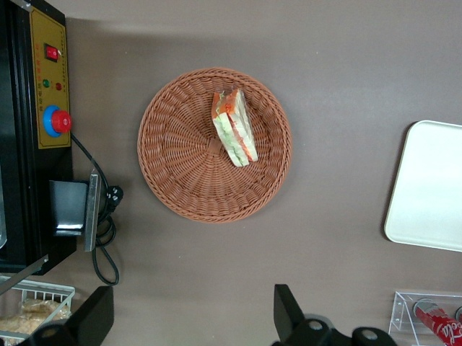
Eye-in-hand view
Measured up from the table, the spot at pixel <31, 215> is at thirteen centimetres.
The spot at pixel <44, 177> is ten centimetres above the table.
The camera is fifty-eight centimetres above the table.
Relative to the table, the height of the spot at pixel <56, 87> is five centimetres.
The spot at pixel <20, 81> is fourteen centimetres above the table.
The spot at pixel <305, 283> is zero centimetres above the table.
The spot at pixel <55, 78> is six centimetres above the table.
